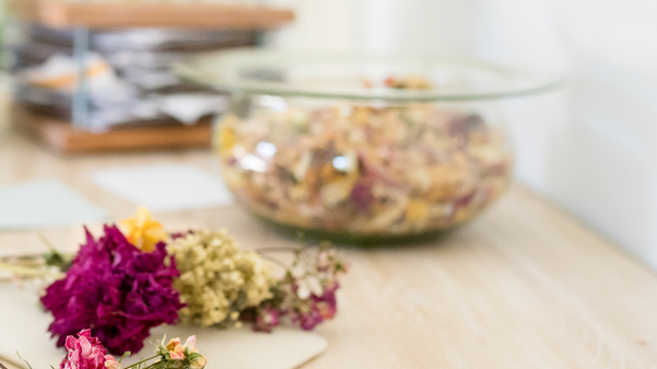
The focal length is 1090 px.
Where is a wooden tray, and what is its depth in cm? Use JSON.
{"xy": [150, 14], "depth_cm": 112.5}
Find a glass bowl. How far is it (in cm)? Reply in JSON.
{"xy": [362, 138], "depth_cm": 76.7}
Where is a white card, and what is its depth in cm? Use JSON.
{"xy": [27, 205], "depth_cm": 90.0}
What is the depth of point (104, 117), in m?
1.13
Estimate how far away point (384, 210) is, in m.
0.77
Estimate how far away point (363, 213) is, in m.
0.77
